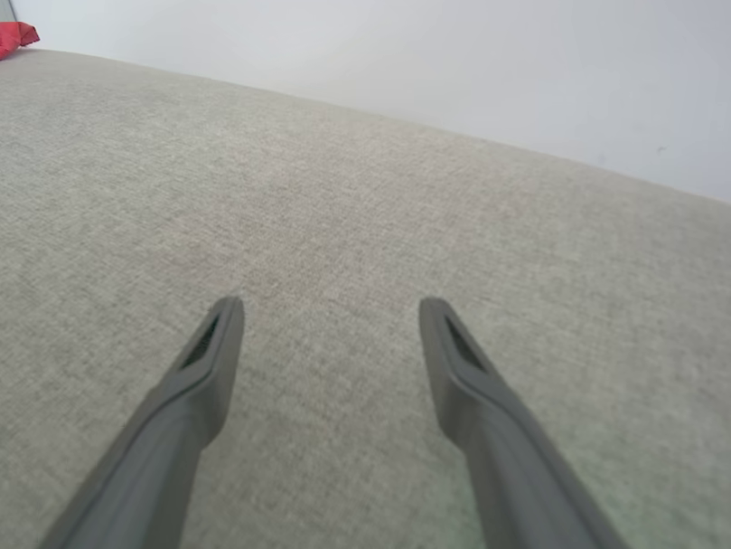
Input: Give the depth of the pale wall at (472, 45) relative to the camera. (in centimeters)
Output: About 40.7 cm.
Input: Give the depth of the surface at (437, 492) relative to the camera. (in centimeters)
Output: About 8.5 cm.
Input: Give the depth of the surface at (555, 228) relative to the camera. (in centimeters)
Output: About 16.8 cm.
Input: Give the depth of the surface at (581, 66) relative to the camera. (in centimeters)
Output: About 37.9 cm.
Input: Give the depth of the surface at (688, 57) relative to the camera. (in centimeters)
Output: About 34.5 cm.
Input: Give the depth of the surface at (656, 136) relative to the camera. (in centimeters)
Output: About 38.2 cm.
